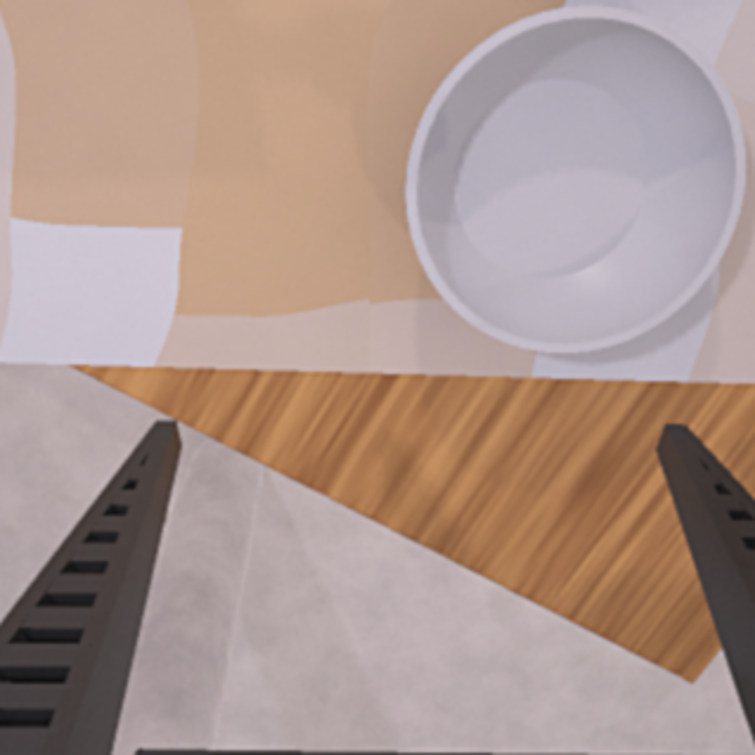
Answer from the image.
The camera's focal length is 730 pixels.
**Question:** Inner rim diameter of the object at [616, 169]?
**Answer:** 89 millimetres

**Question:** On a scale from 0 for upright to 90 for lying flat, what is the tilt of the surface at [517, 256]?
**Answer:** 90 deg

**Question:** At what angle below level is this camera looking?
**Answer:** 70 deg

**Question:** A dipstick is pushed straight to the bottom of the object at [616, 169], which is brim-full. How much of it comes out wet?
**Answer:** 24 millimetres

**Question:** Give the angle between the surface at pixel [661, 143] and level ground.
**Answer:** 44 deg

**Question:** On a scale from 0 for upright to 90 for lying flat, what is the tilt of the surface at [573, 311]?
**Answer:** 35 deg

